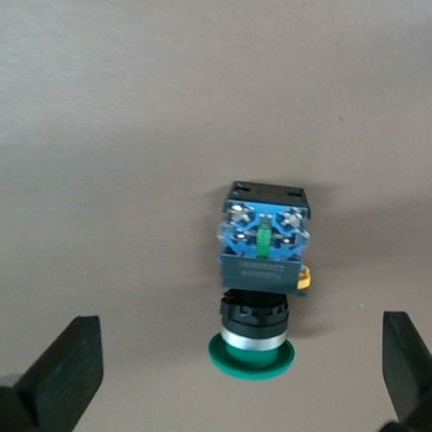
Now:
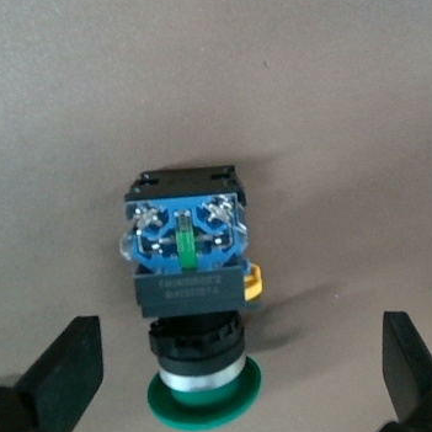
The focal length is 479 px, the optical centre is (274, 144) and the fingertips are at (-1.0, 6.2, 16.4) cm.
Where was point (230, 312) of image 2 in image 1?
[283, 295]
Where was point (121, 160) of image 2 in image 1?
[222, 169]
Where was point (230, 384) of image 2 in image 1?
[272, 351]
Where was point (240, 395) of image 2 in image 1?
[277, 363]
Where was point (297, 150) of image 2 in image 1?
[353, 185]
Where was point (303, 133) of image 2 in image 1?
[360, 173]
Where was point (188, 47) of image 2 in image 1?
[287, 97]
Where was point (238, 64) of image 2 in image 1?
[320, 115]
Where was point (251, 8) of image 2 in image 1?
[338, 76]
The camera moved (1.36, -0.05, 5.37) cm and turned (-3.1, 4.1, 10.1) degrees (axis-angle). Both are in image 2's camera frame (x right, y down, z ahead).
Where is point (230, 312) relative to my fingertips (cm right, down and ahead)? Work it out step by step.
In image 1: (283, 295)
Lens distortion: small
Without the rotation = (283, 295) rotated by (3.1, -4.1, -10.1) degrees = (273, 266)
Parallax in y = 266 − 312 = -46 px
Pixels from centre = 266 − 144 = 122 px
Depth = (focal length × move down − pixels from centre × move ahead) ÷ parallax = (479 × (-0.05) − 122 × 5.37) ÷ (-46) = (-23.95 − 655.14) ÷ (-46) = -679.09 ÷ (-46) = 14.8 cm
Right of the camera = (x − centre x) × depth ÷ focal length = (230 − 274) × 14.8 ÷ 479 = -1.4 cm
Down from the camera = (y − centre y) × depth ÷ focal length = (312 − 144) × 14.8 ÷ 479 = 5.2 cm
Offset = (right, down, depth) − fingertips = (-1.4, 5.2, 14.8) − (-1.0, 6.2, 16.4) = (-0.4, -1.0, -1.6) cm
Between the fingers? maybe
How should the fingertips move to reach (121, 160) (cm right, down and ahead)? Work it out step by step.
In image 1: (222, 169)
Lens distortion: small
Without the rotation = (222, 169) rotated by (3.1, -4.1, -10.1) degrees = (190, 155)
Parallax in x = 190 − 121 = 69 px
Pixels from centre = 190 − 274 = -84 px
Depth = (focal length × move right − pixels from centre × move ahead) ÷ parallax = (479 × 1.36 − (-84) × 5.37) ÷ 69 = (651.44 − (-451.08)) ÷ 69 = 1102.52 ÷ 69 = 16.0 cm
Right of the camera = (x − centre x) × depth ÷ focal length = (121 − 274) × 16.0 ÷ 479 = -5.1 cm
Down from the camera = (y − centre y) × depth ÷ focal length = (160 − 144) × 16.0 ÷ 479 = 0.5 cm
Offset = (right, down, depth) − fingertips = (-5.1, 0.5, 16.0) − (-1.0, 6.2, 16.4) = (-4.1, -5.7, -0.4) cm
Between the fingers? no
